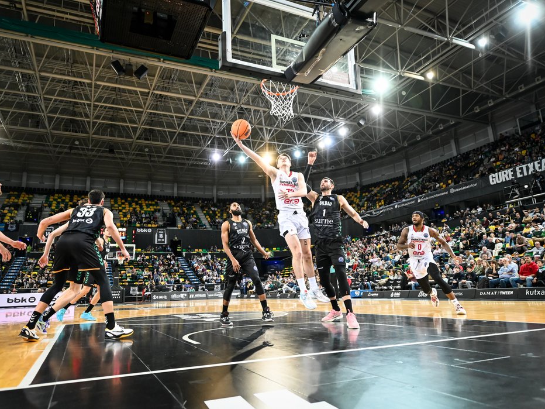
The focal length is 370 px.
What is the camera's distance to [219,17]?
14.0m

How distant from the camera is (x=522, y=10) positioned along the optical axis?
13874 millimetres

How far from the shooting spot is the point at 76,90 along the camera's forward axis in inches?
787

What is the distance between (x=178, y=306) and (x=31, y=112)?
1551 centimetres

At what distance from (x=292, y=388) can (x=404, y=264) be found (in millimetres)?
16342

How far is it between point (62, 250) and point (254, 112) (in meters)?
20.0

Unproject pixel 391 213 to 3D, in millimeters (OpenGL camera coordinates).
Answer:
(8547, -631, -26478)

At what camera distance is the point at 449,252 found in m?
7.45

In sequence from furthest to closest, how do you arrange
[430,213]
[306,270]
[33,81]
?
[430,213] → [33,81] → [306,270]

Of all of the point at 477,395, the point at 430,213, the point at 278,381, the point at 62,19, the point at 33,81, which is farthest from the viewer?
the point at 430,213

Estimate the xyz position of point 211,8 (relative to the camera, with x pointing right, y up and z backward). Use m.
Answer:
(-0.67, 2.15, -4.02)

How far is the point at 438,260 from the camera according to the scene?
15.3m

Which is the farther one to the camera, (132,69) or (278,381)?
(132,69)

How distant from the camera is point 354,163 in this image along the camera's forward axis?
3342cm

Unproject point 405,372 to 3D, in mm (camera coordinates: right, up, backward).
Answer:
(860, -1085, -2383)

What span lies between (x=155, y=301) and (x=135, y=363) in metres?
19.7

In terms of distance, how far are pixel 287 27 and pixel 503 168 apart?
16682mm

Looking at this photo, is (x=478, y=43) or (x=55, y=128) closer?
(x=478, y=43)

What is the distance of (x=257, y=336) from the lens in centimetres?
448

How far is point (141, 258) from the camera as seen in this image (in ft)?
91.2

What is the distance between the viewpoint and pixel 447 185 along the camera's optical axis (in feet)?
82.6

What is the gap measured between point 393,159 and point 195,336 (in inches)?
1201

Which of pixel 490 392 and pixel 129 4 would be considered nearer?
pixel 490 392
